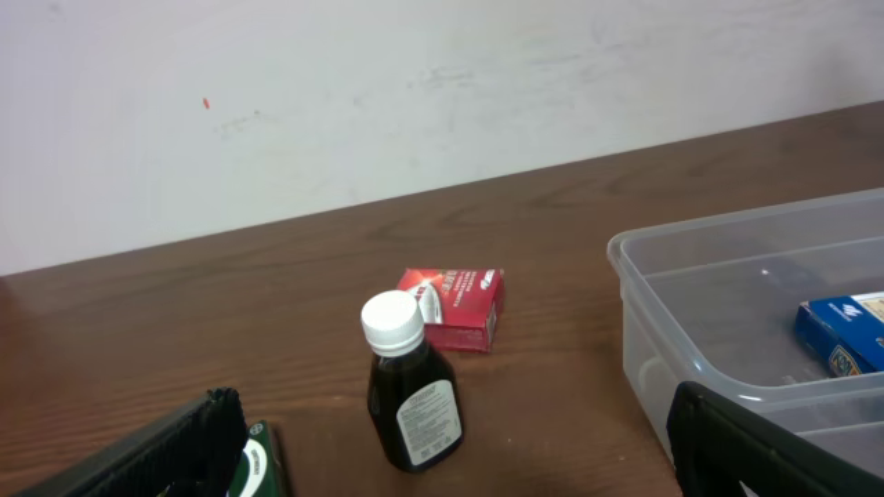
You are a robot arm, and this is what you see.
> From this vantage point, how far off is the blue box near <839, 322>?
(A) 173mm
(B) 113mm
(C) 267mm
C
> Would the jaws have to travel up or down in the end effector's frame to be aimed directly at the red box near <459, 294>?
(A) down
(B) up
A
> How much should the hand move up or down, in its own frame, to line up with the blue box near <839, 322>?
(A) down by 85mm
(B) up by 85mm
A
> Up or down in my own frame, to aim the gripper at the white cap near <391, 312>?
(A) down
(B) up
A
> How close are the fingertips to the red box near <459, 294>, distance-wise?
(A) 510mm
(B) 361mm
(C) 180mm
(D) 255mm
D
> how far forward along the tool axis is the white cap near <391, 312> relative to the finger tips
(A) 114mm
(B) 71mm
A
